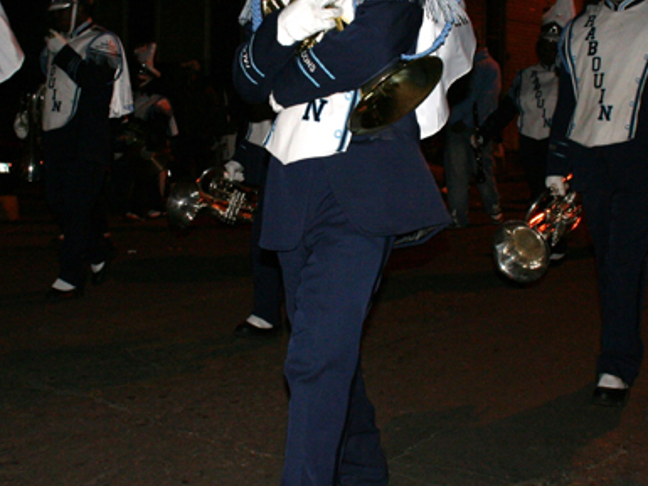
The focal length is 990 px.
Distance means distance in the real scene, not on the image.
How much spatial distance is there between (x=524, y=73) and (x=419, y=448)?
643 centimetres

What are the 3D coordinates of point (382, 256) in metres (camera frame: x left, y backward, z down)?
(-0.17, -2.88, 0.04)

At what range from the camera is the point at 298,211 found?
9.39ft

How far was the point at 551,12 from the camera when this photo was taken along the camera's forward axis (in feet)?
31.2

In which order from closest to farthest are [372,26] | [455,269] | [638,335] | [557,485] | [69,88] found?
[372,26], [557,485], [638,335], [69,88], [455,269]

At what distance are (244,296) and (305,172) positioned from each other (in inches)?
167

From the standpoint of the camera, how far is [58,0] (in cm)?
700

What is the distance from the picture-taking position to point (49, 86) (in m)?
6.84

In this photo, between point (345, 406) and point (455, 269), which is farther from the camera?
point (455, 269)

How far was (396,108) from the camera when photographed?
109 inches

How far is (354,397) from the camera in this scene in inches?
124

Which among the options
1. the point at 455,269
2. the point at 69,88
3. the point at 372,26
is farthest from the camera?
the point at 455,269

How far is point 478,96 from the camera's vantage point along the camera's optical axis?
1037 cm

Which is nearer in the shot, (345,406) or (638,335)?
(345,406)

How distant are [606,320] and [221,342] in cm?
219

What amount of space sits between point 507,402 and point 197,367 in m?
1.59

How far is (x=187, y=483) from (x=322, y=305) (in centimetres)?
118

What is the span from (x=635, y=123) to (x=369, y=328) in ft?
7.09

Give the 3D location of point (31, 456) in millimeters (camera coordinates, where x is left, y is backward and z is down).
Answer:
(1119, -3864, 813)

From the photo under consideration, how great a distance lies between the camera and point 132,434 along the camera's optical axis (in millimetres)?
4114

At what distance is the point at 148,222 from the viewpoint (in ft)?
38.5

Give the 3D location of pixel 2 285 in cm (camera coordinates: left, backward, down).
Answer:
(240, -746, 31)

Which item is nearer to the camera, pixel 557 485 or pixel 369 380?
pixel 557 485
